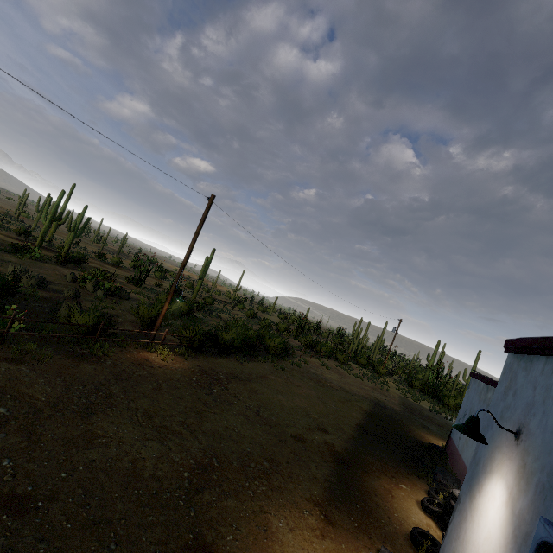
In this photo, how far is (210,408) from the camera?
8.88 meters

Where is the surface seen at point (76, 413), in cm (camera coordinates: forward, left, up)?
(630, 456, -312)

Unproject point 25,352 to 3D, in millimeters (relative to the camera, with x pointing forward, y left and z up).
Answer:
(8273, 7511, -2288)

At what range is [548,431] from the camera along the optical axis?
10.7ft

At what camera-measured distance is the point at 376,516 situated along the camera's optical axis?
682 centimetres

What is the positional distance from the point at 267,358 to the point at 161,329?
7407mm

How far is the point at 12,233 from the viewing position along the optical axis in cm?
3972

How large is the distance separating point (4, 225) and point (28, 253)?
107 feet

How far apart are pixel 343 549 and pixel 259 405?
5.45 m

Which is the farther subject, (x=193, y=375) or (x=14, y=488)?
(x=193, y=375)

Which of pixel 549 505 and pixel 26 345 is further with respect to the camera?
pixel 26 345

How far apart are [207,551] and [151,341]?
356 inches

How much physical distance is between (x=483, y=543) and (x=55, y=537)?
229 inches

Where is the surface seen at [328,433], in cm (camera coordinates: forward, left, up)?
(1053, -199, -597)

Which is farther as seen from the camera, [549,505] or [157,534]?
[157,534]

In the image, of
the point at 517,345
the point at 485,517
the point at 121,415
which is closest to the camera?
the point at 485,517

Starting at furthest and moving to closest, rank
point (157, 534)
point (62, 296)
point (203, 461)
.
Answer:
point (62, 296), point (203, 461), point (157, 534)

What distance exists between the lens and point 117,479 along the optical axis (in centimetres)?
501

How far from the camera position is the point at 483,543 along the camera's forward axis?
377 centimetres

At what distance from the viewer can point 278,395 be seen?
12.5 m

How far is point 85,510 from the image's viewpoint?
4.26 m

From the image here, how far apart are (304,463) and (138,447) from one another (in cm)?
451

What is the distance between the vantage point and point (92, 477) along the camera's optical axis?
4.86m
